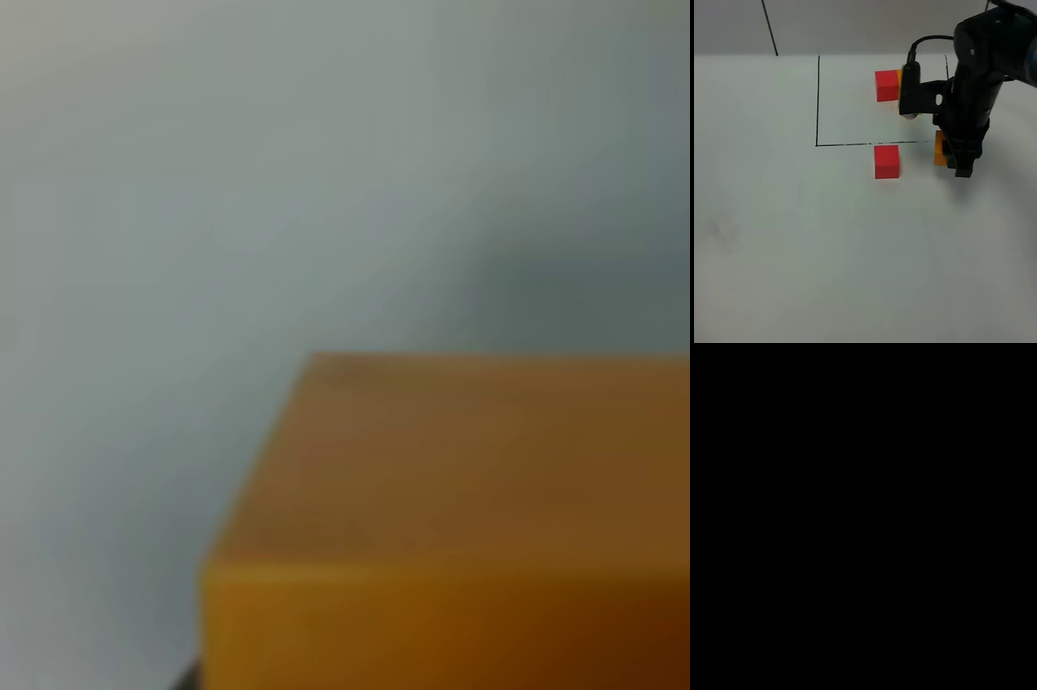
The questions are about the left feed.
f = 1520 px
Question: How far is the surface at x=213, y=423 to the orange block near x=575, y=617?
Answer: Estimated: 0.089 metres.

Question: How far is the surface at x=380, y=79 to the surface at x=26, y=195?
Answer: Estimated: 0.040 metres.

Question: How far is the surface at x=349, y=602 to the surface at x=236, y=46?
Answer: Estimated: 0.082 metres.

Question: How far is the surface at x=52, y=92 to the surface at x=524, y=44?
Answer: Estimated: 0.050 metres.

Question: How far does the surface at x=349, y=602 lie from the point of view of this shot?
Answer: 0.094 metres.

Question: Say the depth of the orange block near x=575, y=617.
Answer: Close to 0.093 metres.

